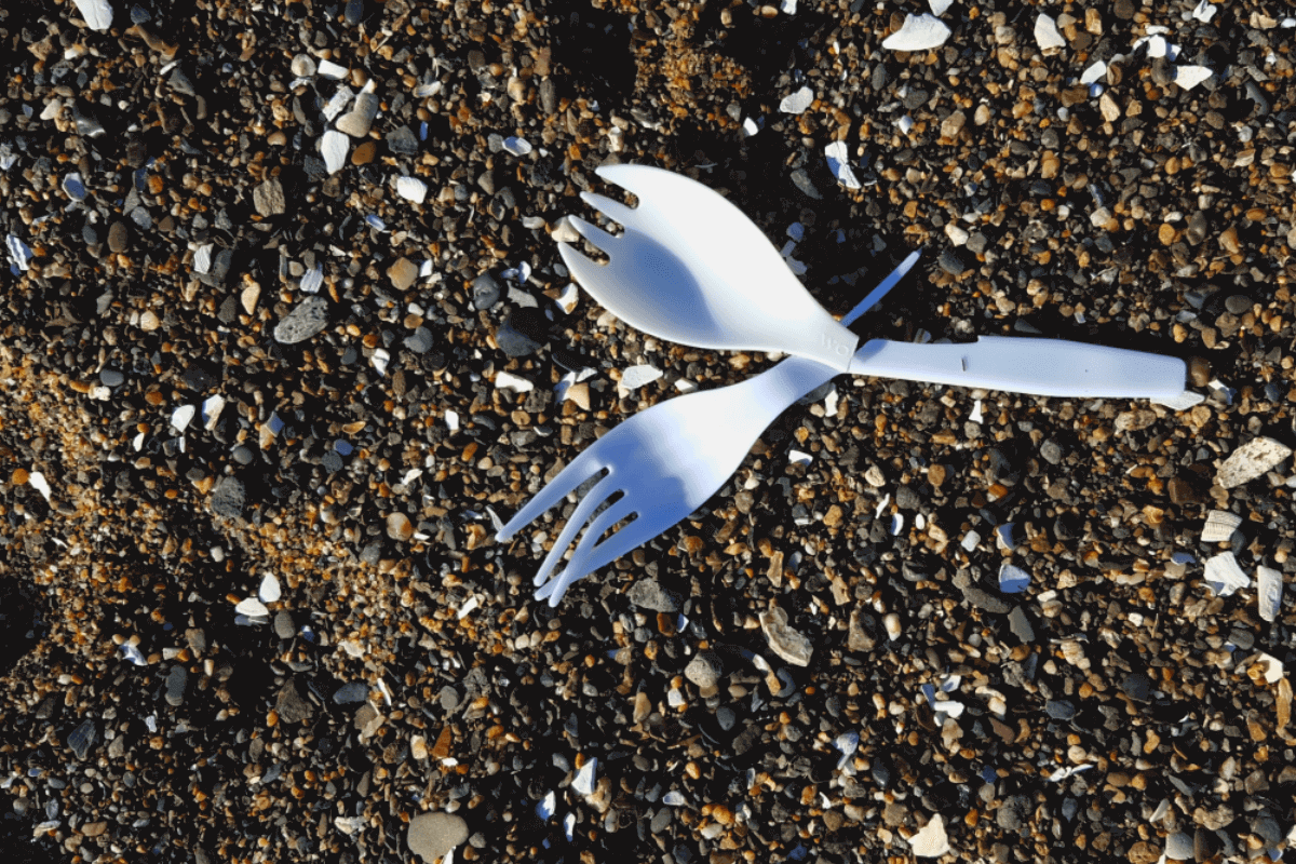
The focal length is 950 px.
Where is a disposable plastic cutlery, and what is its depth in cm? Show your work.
Pixel: (771, 310)
Edge pixels: (558, 247), (1180, 393)
Size in the image = √((1180 - 558)² + (393 - 247)²) = 639 px
Physical size ≈ 13.1 cm
Depth = focal length · physical size / size in the image = 950 · 13.1 / 639 = 19.5 cm
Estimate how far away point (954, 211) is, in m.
0.201
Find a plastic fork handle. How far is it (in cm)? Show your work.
Pixel: (1026, 367)
Edge pixels: (853, 359), (1185, 377)
Size in the image = √((1185 - 853)² + (377 - 359)²) = 332 px
Physical size ≈ 6.6 cm
Depth = focal length · physical size / size in the image = 950 · 6.6 / 332 = 18.9 cm
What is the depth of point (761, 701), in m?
0.201
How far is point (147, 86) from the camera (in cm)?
20.3
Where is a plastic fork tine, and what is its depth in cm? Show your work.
Pixel: (575, 526)
Edge pixels: (536, 583), (609, 475)
Size in the image = √((609 - 536)² + (583 - 475)²) = 130 px
Physical size ≈ 2.6 cm
Depth = focal length · physical size / size in the image = 950 · 2.6 / 130 = 19.0 cm
